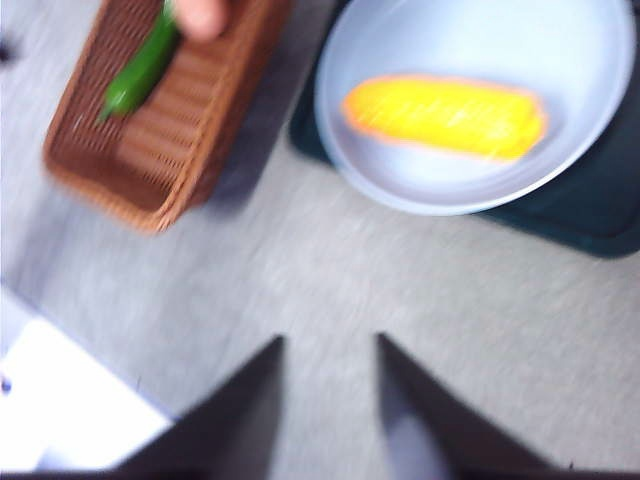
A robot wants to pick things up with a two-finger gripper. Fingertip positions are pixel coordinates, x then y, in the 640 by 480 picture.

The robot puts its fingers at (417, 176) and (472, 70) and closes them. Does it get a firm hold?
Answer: Yes

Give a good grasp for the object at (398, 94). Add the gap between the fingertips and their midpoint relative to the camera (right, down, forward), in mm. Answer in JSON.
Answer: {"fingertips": [[423, 166], [455, 80]], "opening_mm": 63, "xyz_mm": [76, -79, 308]}

